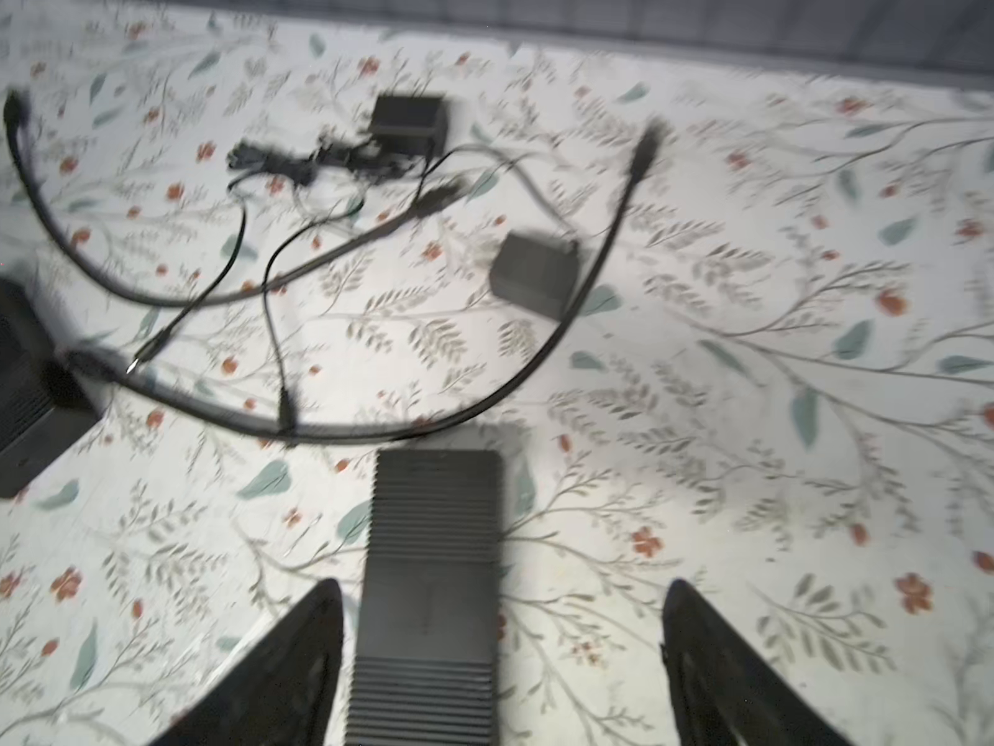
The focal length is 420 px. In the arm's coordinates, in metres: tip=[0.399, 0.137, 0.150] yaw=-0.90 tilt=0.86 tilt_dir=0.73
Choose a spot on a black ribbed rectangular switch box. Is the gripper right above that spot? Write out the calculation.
Black ribbed rectangular switch box: pixel (11, 408)
Going straight down, the gripper lands at: (520, 570)
Offset right in the image ~ -0.297 m
Offset up in the image ~ 0.084 m
Image right, in the arm's axes = (cos(yaw), sin(yaw)) = (cos(-0.90), sin(-0.90)) = (0.622, -0.783)
Image up, in the arm's axes = (-sin(yaw), cos(yaw)) = (0.783, 0.622)
Move = offset right * image right + offset up * image up = -0.297 * (0.622, -0.783) + 0.084 * (0.783, 0.622) = (-0.119, 0.285) m
New position = tip + move = (0.399, 0.137) + (-0.119, 0.285) = (0.280, 0.422) m
Length of the move = sqrt((-0.119)**2 + 0.285**2) = 0.309 m
Lined up (within 0.02 m)? 0.309 >= 0.02, so no
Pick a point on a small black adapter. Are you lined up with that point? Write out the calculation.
Small black adapter: pixel (409, 125)
Going straight down, the gripper lands at: (520, 570)
Offset right in the image ~ -0.070 m
Offset up in the image ~ 0.267 m
Image right, in the arm's axes = (cos(yaw), sin(yaw)) = (cos(-0.90), sin(-0.90)) = (0.622, -0.783)
Image up, in the arm's axes = (-sin(yaw), cos(yaw)) = (0.783, 0.622)
Move = offset right * image right + offset up * image up = -0.070 * (0.622, -0.783) + 0.267 * (0.783, 0.622) = (0.166, 0.221) m
New position = tip + move = (0.399, 0.137) + (0.166, 0.221) = (0.565, 0.358) m
Length of the move = sqrt(0.166**2 + 0.221**2) = 0.276 m
Lined up (within 0.02 m)? 0.276 >= 0.02, so no
